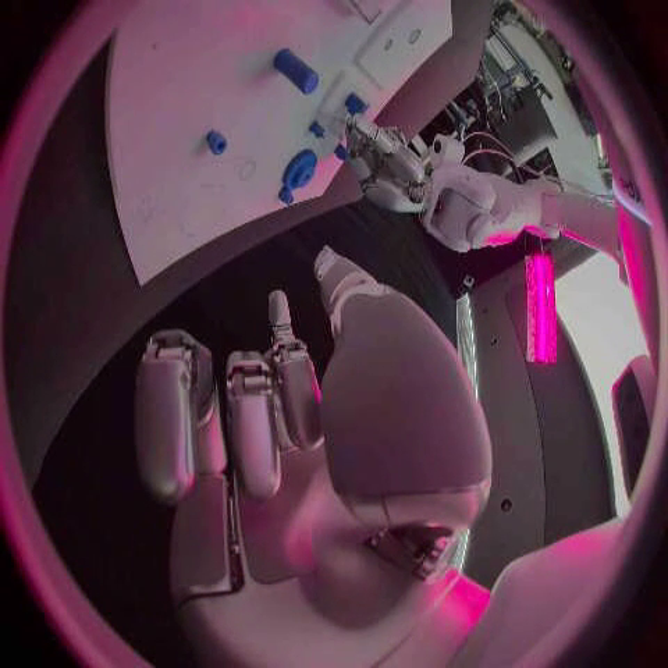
Prompt: In this picture, how far from the camera is pixel (272, 202)? I need it in cm. Reply in plain English.
Response: The estimated depth of pixel (272, 202) from the camera is 27.6 cm.

Prompt: What's the distance to pixel (217, 171) from the camera position? I need it in cm. Reply in plain English.
Response: The camera is separated from pixel (217, 171) by 14.3 cm.

Prompt: In this picture, how far from the camera is pixel (281, 159)? I need it in cm. Reply in plain English.
Response: The camera sees pixel (281, 159) at a depth of 20.6 cm.

Prompt: Is pixel (188, 249) more distant from the camera than 30 cm?
Response: nope

Prompt: am i right that pixel (316, 174) is further from camera than pixel (166, 290)
Response: yep

Prompt: Roughly how far is pixel (253, 187) from pixel (166, 290) in the actual scene? I need it in cm. Reply in plain English.
Response: Between pixel (253, 187) and pixel (166, 290), the distance is 17.7 cm.

Prompt: Let me know the depth of pixel (253, 187). I need it in cm. Reply in plain English.
Response: The distance from the camera to pixel (253, 187) comes out to 21.0 cm.

